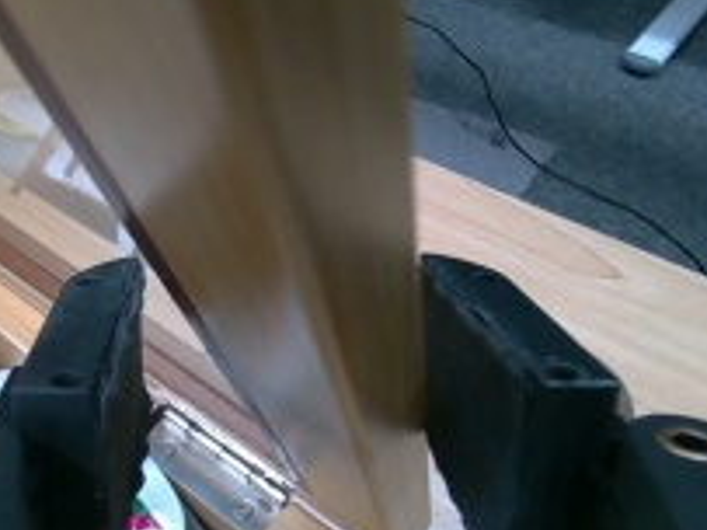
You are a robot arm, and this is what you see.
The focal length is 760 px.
Depth reading at point 558,524? (Unit: centimeters) Return JSON.
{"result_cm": 7.9}
So how much further back is point 586,144 than point 235,486, then? (Unit: centimeters) Return JSON.
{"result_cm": 122.6}
What depth does the camera see point 597,224 at? (Unit: centimeters) Return JSON.
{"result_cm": 126.8}
I need the actual distance from point 558,524 to point 649,322, not the on-screen one. (Unit: centimeters) Return JSON.
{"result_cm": 24.1}
When you look at this photo, can you tell me which of the two, point 649,322 or point 437,1, is positioned farther away from the camera that took it? Return JSON.
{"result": "point 437,1"}
Give the depth of point 586,381 relative to the camera. (Unit: centimeters) Return JSON.
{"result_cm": 7.4}
Distance from point 437,1 to point 586,381? (Unit: centimeters) Return JSON.
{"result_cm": 172.6}
